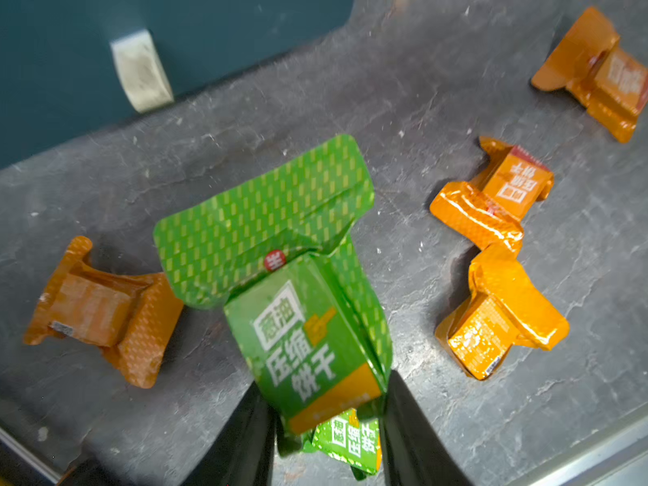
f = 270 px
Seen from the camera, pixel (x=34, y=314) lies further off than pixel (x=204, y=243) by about 8.3cm.
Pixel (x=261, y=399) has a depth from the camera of 8.0cm.
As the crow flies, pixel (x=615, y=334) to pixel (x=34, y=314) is 38.9cm.
